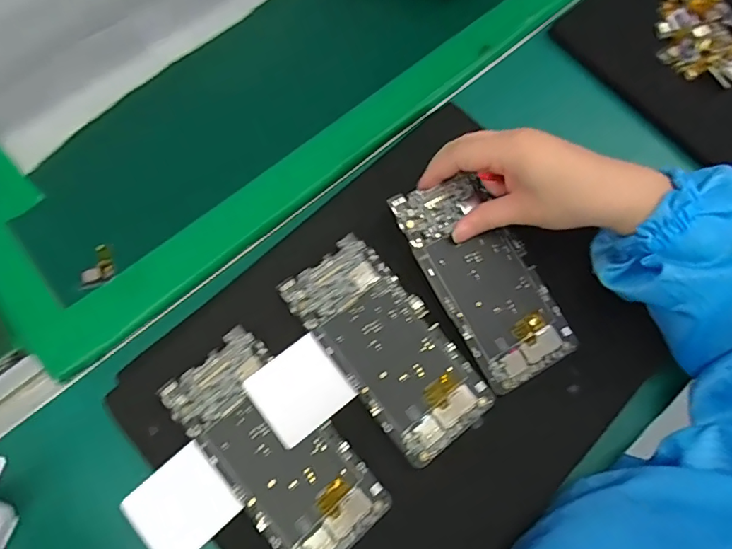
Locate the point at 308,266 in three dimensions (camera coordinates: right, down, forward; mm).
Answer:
(-42, -6, 363)

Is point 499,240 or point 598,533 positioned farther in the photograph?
point 499,240

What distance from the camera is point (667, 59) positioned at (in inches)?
18.00

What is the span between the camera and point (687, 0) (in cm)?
47.2

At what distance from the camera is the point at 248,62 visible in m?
0.46

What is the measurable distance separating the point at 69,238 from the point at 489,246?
325 millimetres

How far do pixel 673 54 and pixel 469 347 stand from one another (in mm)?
345

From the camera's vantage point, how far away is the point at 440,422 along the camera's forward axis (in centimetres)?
33.2

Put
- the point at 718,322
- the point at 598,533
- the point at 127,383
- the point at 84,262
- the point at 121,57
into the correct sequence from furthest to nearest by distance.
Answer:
1. the point at 121,57
2. the point at 84,262
3. the point at 127,383
4. the point at 718,322
5. the point at 598,533

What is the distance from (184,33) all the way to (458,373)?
37.3cm

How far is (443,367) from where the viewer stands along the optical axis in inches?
13.62

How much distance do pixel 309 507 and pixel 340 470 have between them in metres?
0.03

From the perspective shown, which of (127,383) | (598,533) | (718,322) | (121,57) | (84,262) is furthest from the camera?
(121,57)

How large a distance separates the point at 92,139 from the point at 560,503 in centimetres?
44.5

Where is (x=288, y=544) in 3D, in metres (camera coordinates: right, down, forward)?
(-0.048, 0.167, 0.310)

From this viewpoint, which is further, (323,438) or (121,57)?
(121,57)

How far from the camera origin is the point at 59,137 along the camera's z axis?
41.0cm

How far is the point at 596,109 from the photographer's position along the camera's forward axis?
458mm

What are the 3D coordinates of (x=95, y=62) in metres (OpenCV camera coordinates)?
(-0.229, -0.179, 0.424)

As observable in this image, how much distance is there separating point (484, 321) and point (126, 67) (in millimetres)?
365

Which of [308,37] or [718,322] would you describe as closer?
[718,322]

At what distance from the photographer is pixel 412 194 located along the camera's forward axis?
364 millimetres

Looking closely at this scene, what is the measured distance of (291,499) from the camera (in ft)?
1.04
